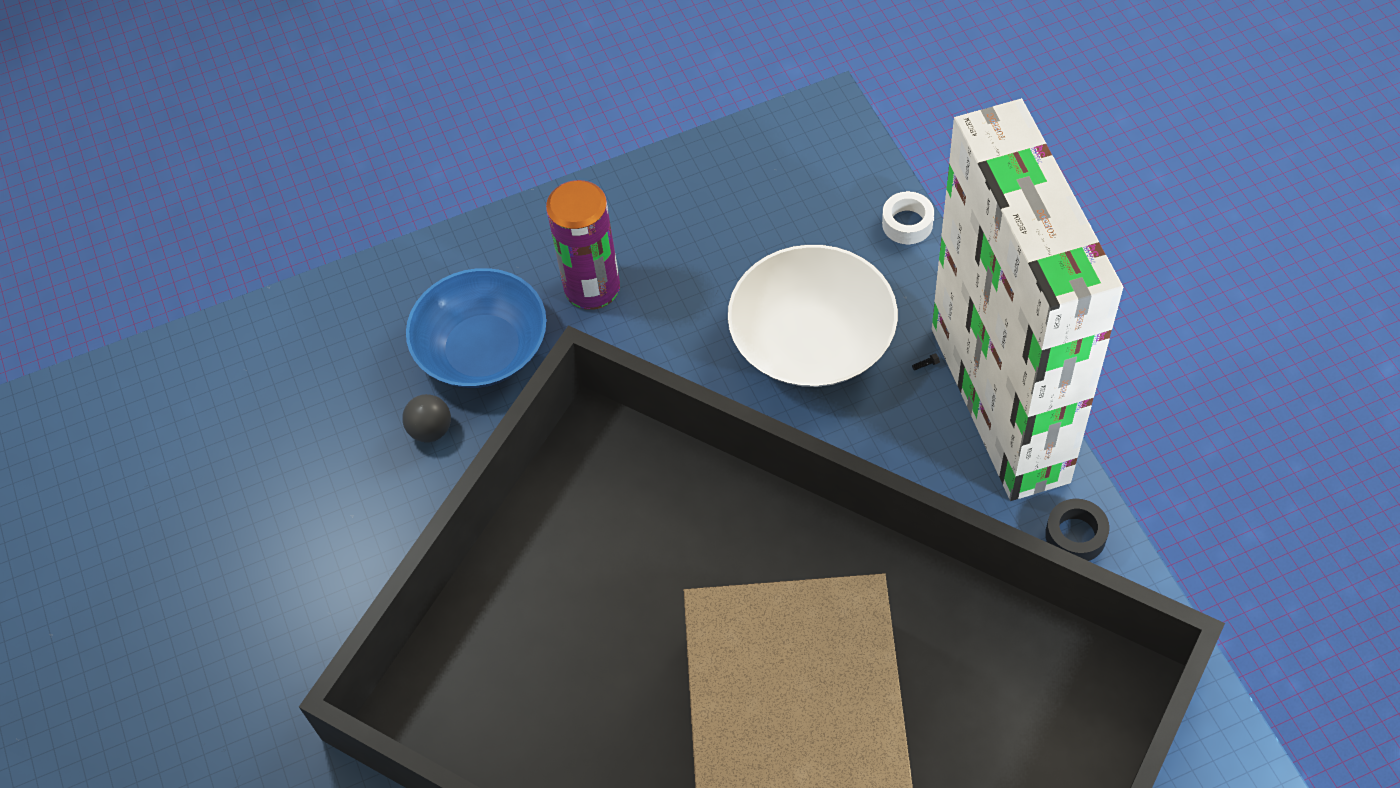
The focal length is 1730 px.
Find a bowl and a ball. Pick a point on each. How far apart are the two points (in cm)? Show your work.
Bowl: pixel (812, 315), depth ≈ 159.2 cm
Ball: pixel (426, 418), depth ≈ 151.6 cm
Gap in the image plane ≈ 35.6 cm
Depth gap = 159.2 − 151.6 = 7.6 cm
Straight-line distance = √(gap in the image plane² + depth gap²) = √(35.6² + 7.6²) = 36.4 cm
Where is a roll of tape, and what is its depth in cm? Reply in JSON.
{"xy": [907, 204], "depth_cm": 164.5}
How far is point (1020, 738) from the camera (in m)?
1.373
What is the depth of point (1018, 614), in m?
1.428
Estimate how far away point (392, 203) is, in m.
2.799
